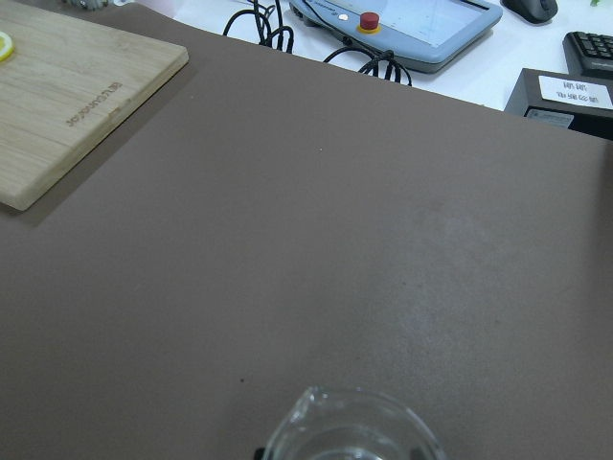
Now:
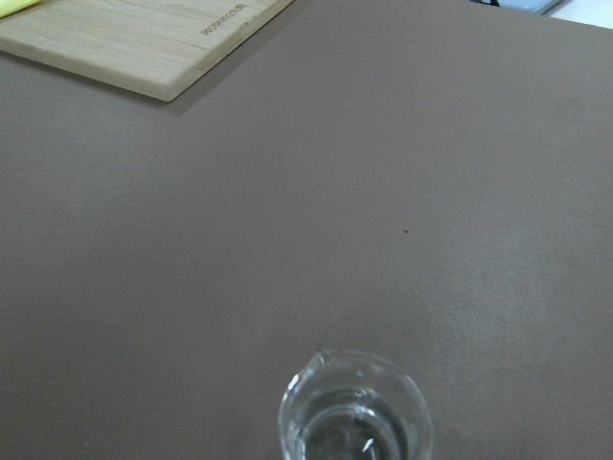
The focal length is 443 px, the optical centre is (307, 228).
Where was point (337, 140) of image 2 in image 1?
[193, 259]
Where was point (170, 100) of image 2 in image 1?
[23, 209]
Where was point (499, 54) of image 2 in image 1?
[377, 142]
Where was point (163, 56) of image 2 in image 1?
[20, 156]
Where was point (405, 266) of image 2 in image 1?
[234, 425]
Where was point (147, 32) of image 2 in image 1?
[8, 121]
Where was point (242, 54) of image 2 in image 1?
[113, 143]
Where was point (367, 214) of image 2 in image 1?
[207, 357]
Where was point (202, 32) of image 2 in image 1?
[68, 122]
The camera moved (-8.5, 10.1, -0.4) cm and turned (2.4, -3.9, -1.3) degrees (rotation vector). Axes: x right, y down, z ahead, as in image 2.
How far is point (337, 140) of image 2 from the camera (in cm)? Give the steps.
Same point in image 1: (193, 259)
Lens distortion: small
With the camera's turn undone = (193, 259) rotated by (-2.4, 3.9, 1.3) degrees = (223, 275)
Shift in y = 275 - 140 = 135 px
Pixels from centre = 275 - 228 = 47 px
Depth = (focal length * move down - pixels from centre * move ahead) / shift = (443 * 10.1 - 47 * (-0.4)) / 135 = (4474.3 - (-18.8)) / 135 = 4493.1 / 135 = 33.3 cm
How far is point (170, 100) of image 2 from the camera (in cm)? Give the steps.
Same point in image 1: (23, 209)
Lens distortion: small
With the camera's turn undone = (23, 209) rotated by (-2.4, 3.9, 1.3) degrees = (64, 222)
Shift in y = 222 - 100 = 122 px
Pixels from centre = 222 - 228 = -6 px
Depth = (focal length * move down - pixels from centre * move ahead) / shift = (443 * 10.1 - (-6) * (-0.4)) / 122 = (4474.3 - 2.4) / 122 = 4471.9 / 122 = 36.7 cm
